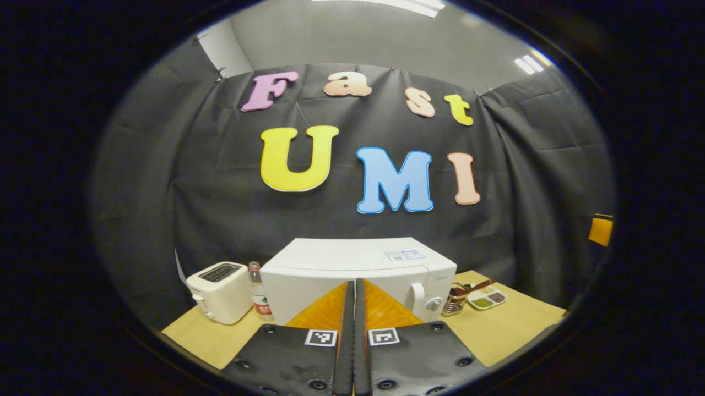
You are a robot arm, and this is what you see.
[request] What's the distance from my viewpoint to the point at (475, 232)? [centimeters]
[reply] Roughly 76.6 centimeters from the viewpoint.
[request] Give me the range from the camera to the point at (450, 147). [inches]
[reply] Approximately 32.4 inches.
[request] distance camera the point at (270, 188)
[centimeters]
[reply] Roughly 66.6 centimeters from the viewpoint.
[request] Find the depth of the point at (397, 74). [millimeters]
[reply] Somewhere near 866 millimeters.
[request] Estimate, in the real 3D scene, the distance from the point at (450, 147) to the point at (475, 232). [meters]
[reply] Approximately 0.542 meters.
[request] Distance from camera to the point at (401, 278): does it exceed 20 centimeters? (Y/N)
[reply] Y
